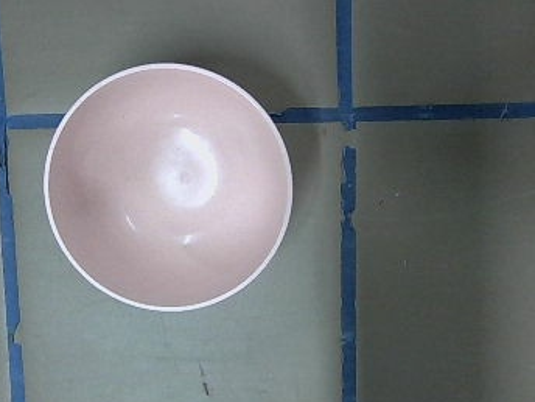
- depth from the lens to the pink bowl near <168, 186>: 0.49 metres.
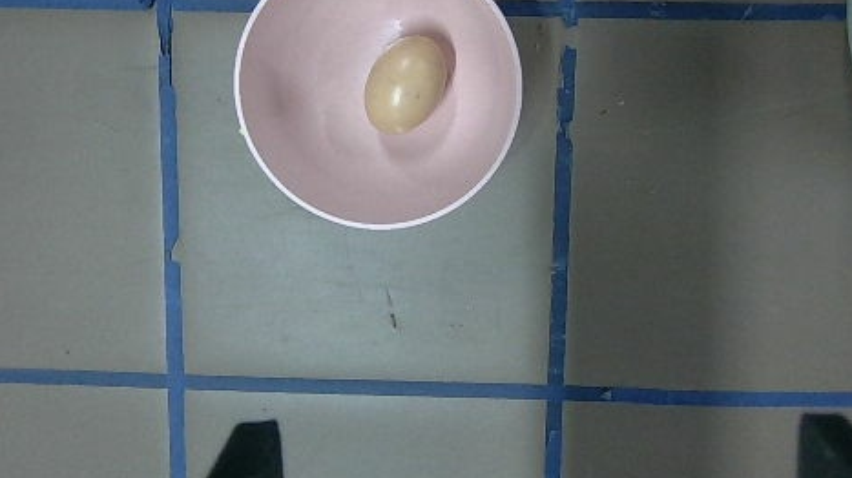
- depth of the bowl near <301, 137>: 0.48 metres.
